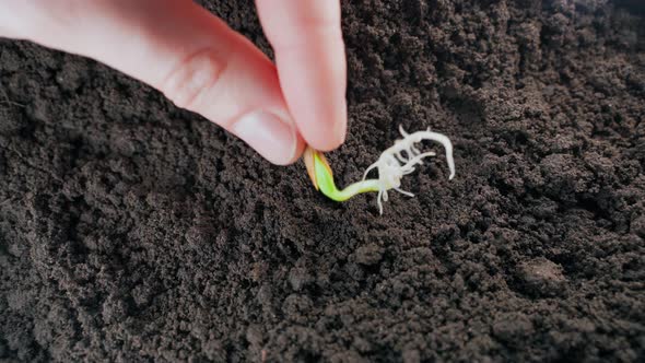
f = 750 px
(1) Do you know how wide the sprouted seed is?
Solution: 1.4 centimeters
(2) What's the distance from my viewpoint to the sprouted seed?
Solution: About 19.0 centimeters from the camera.
